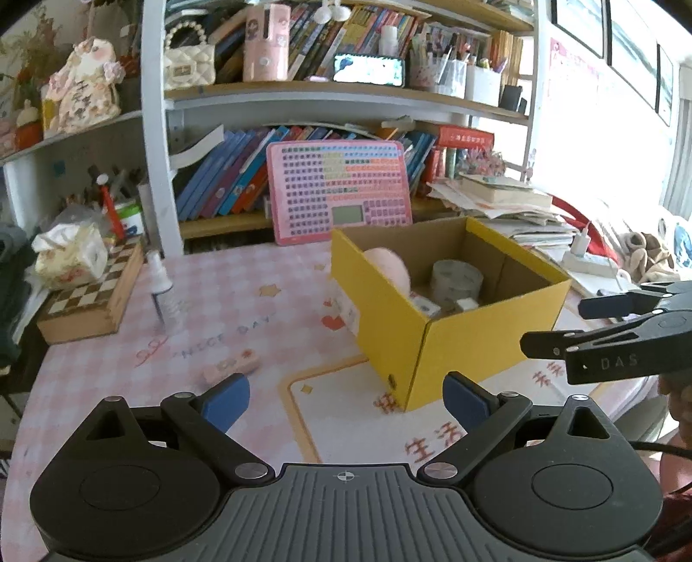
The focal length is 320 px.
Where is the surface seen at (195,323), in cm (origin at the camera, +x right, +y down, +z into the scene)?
(-21.5, 3.4, 42.0)

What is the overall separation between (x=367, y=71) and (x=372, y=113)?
0.24m

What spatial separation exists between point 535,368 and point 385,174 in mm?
519

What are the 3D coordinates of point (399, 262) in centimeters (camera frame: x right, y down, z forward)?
(6.7, -4.8, 41.6)

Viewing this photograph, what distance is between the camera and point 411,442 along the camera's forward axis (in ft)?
0.93

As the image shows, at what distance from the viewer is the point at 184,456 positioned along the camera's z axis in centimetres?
6.0

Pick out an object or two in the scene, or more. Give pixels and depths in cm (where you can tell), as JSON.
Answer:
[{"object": "small pink case", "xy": [232, 368]}, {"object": "spray bottle", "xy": [162, 285], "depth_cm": 35.8}, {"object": "bench", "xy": [242, 303], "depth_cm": 46.4}, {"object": "chessboard box", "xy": [93, 298], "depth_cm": 37.1}]

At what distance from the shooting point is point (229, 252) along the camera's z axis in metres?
0.61

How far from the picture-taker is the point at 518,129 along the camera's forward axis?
92.1 centimetres

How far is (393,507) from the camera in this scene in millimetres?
50

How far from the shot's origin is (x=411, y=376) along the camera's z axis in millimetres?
285

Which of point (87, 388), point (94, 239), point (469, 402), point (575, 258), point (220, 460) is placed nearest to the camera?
point (220, 460)

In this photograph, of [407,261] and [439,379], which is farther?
[407,261]

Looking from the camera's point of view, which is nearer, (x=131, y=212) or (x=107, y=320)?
(x=107, y=320)

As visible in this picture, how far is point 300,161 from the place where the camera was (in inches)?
24.40

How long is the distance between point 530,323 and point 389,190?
1.557ft

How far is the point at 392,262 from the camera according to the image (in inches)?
15.86

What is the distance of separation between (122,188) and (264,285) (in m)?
0.46
